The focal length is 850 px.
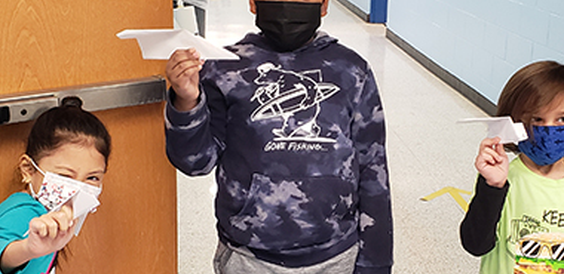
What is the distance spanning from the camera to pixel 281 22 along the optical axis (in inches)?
66.9

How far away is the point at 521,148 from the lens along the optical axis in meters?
1.70

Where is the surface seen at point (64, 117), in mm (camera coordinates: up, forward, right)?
(35, 1555, -396)

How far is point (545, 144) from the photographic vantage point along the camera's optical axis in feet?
5.39

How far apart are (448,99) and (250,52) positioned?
448 centimetres

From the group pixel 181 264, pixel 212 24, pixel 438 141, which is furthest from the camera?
pixel 212 24

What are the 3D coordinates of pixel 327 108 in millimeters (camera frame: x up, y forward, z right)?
(57, 1708, 92)

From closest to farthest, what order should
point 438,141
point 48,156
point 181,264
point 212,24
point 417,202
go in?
point 48,156
point 181,264
point 417,202
point 438,141
point 212,24

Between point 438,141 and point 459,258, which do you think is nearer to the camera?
point 459,258

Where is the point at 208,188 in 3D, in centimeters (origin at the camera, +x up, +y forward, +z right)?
(-26, 429, -37)

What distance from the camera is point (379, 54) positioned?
25.4 ft

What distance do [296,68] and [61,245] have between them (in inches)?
24.3

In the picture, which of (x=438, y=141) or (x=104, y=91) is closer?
(x=104, y=91)

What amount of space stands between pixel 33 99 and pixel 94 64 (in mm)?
165

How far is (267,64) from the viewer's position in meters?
1.73

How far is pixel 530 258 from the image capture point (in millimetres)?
1669

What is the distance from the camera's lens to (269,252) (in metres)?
1.74

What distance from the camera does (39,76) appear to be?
1693mm

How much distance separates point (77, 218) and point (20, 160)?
1.13 ft

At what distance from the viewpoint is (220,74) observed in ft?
5.63

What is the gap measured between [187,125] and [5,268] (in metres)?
0.42

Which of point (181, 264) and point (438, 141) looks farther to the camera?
point (438, 141)

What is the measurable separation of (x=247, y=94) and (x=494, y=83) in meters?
3.98
